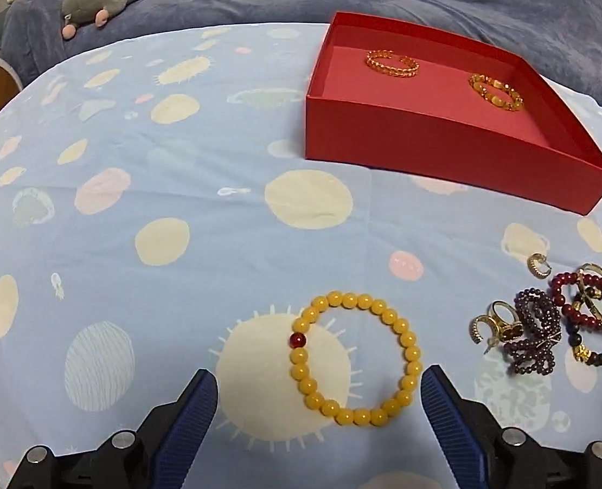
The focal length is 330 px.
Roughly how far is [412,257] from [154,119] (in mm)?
240

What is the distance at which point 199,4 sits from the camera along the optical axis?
28.79 inches

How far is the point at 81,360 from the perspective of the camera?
139mm

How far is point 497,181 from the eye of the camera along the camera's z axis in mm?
205

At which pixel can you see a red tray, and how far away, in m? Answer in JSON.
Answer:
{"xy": [452, 146], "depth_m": 0.191}

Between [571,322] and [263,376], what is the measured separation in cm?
18.0

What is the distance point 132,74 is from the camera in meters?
0.334

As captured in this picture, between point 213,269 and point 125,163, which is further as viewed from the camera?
point 125,163

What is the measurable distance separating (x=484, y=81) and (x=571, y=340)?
0.327 meters

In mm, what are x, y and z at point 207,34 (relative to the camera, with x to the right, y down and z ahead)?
(-138, -310, 405)

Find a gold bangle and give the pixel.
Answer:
(392,63)

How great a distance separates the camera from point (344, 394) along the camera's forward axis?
0.134 meters

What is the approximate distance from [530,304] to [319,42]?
37.8 cm

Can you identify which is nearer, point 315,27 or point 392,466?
point 392,466

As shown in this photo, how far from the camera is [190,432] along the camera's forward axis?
85 millimetres

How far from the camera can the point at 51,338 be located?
14.5 cm

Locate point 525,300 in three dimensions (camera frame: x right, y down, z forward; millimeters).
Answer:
(127, 29, 157)

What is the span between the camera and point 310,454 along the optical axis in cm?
11.8

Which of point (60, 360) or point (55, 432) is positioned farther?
point (60, 360)

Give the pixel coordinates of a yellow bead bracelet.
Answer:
[357, 360]

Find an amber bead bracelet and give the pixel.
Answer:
(497, 92)
